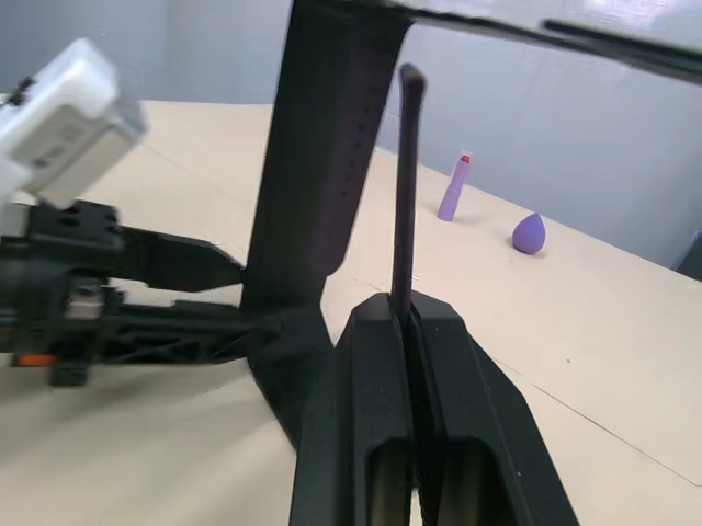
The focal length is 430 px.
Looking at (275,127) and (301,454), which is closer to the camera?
(301,454)

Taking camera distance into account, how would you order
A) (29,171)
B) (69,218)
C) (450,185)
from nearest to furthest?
(29,171)
(69,218)
(450,185)

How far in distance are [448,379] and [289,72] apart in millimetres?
137

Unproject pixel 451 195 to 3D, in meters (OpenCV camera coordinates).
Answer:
(0.114, -0.078, 0.492)

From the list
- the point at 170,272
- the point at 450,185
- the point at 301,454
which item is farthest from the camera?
the point at 450,185

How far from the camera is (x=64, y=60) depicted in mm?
121

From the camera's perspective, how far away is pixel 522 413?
0.210ft

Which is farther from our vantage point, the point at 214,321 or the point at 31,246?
the point at 214,321

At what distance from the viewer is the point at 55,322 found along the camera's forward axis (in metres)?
0.139

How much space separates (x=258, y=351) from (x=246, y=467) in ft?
0.168

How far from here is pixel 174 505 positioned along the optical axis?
0.483 feet

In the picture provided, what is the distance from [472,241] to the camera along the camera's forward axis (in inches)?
17.67

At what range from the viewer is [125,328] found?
153 millimetres

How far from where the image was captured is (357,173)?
0.175 m

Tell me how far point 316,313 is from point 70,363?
13.0 cm

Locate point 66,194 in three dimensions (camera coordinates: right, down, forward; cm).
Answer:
(-8.7, -2.1, 12.8)

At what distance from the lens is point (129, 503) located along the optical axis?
14.5 cm

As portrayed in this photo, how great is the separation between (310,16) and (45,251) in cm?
11.9

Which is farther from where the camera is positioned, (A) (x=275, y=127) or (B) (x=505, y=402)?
(A) (x=275, y=127)

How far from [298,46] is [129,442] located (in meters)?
0.163

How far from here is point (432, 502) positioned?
0.065m

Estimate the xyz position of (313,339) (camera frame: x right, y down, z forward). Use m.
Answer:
(-0.022, 0.042, 0.236)

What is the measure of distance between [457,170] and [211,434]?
407 mm
